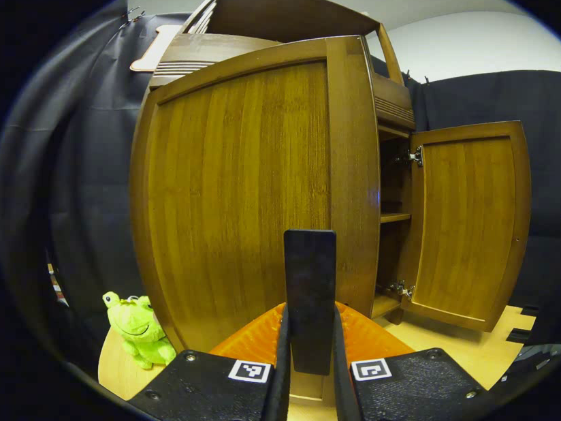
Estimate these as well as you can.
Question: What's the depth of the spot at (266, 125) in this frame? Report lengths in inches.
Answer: Approximately 6.4 inches.

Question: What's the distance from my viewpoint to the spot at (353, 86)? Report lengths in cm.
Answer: Depth: 13.4 centimetres.

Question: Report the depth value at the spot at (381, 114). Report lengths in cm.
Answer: Looks like 37.0 centimetres.

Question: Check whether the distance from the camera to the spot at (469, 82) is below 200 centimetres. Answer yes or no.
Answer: Yes

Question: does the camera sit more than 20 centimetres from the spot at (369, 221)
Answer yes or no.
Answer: No

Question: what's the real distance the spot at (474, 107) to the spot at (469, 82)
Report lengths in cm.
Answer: Roughly 20.3 centimetres.

